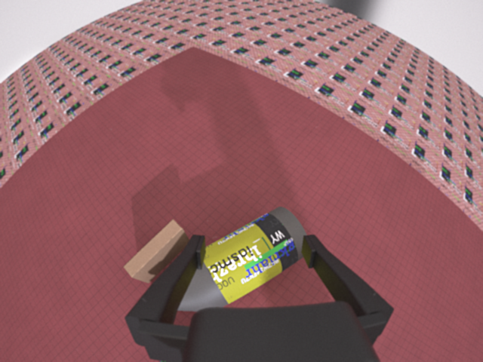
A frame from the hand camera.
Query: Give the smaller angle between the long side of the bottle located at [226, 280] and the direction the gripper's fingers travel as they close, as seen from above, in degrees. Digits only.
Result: 31
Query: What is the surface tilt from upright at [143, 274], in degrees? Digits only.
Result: 0
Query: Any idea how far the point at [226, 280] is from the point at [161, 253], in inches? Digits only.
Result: 3
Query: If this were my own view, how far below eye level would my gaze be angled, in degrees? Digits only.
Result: 59
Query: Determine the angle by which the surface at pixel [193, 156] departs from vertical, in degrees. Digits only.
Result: 90
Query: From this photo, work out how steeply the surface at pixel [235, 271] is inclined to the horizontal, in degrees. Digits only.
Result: 17
